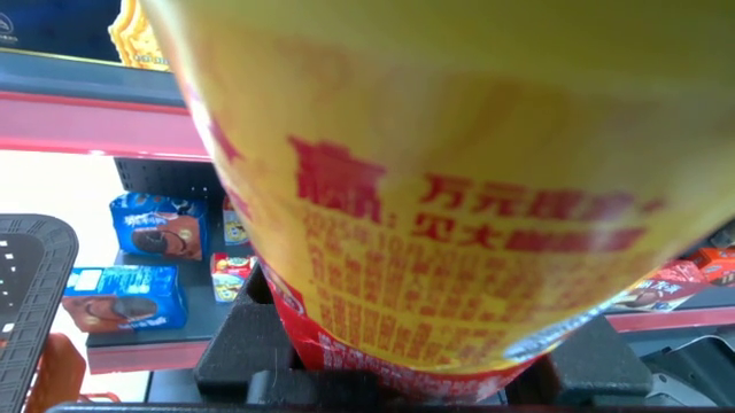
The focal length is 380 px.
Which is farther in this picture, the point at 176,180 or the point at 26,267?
the point at 176,180

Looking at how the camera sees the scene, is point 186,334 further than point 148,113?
Yes

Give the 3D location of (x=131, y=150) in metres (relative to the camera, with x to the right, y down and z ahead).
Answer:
(-0.158, -0.039, 0.250)

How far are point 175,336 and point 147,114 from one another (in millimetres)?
364

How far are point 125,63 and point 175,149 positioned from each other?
0.244ft

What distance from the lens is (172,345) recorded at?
50.1 centimetres

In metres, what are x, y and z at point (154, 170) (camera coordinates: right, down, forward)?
(-0.316, -0.058, 0.554)

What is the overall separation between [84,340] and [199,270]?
16.2 cm

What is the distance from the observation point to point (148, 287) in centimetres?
45.6

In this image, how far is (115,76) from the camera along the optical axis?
0.836 ft

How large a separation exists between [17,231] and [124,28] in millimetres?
145

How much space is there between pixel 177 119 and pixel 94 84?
0.055m

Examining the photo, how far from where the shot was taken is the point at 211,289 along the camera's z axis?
0.555m

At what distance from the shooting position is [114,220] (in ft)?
1.721

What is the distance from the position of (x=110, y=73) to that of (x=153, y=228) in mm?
333

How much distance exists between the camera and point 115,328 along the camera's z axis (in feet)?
1.583

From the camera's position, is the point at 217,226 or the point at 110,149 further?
the point at 217,226

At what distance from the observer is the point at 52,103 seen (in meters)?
0.234

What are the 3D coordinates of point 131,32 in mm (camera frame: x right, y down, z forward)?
(-159, -120, 251)

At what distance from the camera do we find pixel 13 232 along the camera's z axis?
21.9cm

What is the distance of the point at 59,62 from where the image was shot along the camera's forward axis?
0.250 meters
